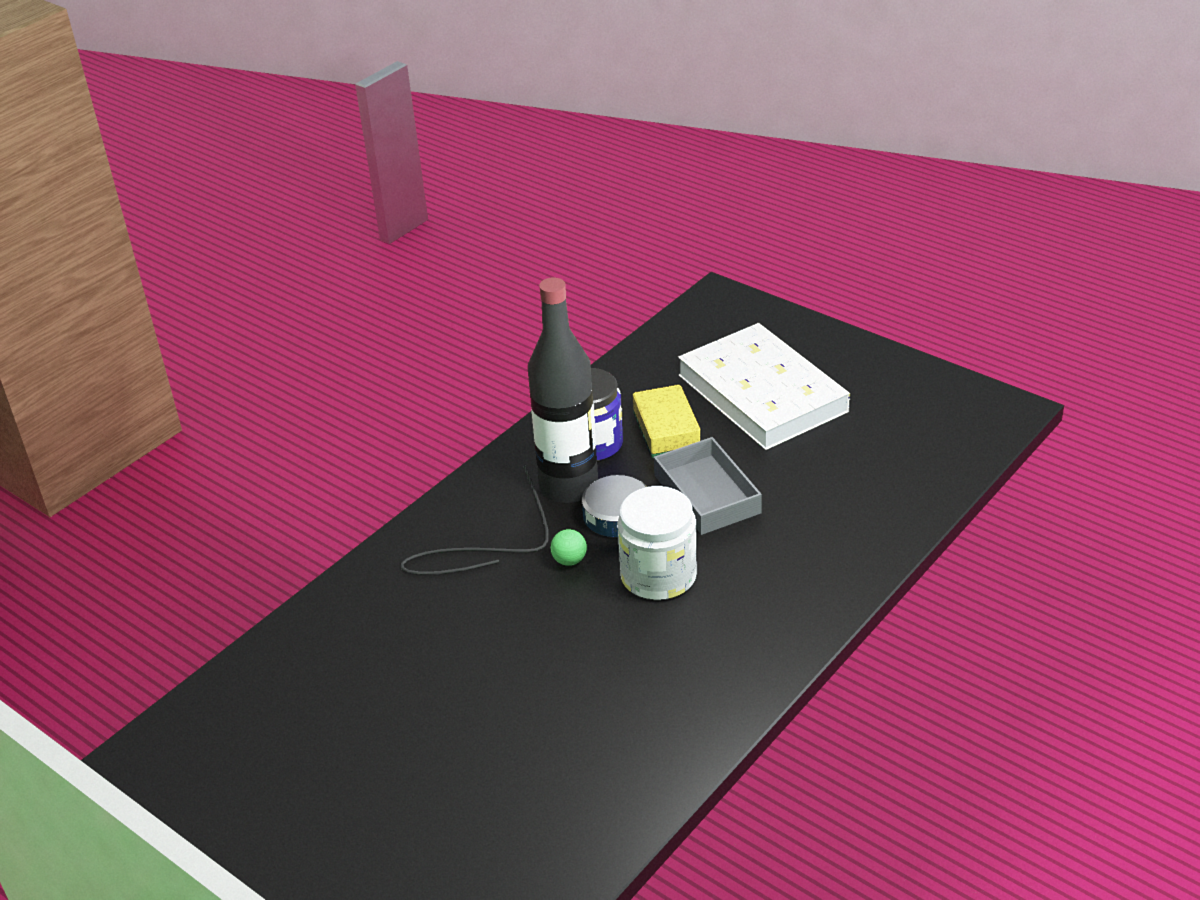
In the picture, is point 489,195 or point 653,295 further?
point 489,195

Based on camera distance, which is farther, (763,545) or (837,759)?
(837,759)

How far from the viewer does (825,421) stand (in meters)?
2.114

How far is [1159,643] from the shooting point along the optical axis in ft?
9.925

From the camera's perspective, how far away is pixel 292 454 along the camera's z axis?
141.65 inches

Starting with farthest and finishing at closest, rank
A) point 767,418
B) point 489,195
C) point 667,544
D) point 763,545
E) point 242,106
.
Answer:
point 242,106 → point 489,195 → point 767,418 → point 763,545 → point 667,544

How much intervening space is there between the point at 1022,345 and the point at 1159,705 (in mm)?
1121

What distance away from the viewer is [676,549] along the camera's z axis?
1.824 m

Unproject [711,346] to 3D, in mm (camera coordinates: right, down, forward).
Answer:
(153, -142, 2205)

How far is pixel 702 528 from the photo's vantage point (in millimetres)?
1952

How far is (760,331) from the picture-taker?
2.227 meters

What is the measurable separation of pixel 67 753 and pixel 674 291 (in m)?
2.811

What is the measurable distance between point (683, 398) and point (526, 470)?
9.07 inches

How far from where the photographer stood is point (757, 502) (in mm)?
1968

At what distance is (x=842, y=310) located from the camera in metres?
3.925

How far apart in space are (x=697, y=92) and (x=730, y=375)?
263.0cm

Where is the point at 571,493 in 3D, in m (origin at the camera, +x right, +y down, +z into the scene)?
(-0.036, 0.054, 2.006)
